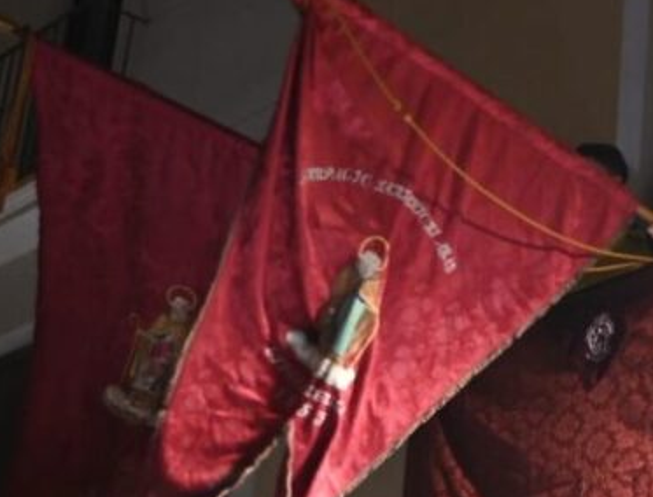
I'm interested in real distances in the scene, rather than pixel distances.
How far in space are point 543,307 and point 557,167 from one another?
19.3 inches

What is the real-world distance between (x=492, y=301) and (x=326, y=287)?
64cm

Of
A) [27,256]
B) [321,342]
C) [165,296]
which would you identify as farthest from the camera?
[27,256]

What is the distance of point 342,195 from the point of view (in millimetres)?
7585

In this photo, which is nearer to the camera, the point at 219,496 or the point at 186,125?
the point at 219,496

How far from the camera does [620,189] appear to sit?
7.79 m

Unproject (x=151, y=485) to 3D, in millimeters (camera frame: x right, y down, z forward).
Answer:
(-569, 771, 7375)

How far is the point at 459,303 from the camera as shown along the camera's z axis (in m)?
7.69

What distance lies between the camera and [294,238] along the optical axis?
24.4 feet

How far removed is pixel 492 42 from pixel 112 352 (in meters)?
2.42

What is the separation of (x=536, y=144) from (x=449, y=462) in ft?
4.91

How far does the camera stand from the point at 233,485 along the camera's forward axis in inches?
290

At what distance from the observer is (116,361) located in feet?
28.2

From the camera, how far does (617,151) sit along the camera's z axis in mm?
8885

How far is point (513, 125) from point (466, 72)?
224 cm

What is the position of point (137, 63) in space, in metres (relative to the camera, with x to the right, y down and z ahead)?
(-1.04, -1.02, 12.48)

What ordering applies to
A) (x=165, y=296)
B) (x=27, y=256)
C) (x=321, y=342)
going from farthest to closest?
(x=27, y=256) → (x=165, y=296) → (x=321, y=342)

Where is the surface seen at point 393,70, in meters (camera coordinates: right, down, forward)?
(0.23, -0.61, 7.73)

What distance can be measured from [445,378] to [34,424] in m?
1.84

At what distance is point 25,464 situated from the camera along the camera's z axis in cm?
866

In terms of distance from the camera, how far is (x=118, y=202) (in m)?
8.73

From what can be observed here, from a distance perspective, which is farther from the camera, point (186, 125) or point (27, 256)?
point (27, 256)

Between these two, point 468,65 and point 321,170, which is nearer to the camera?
point 321,170
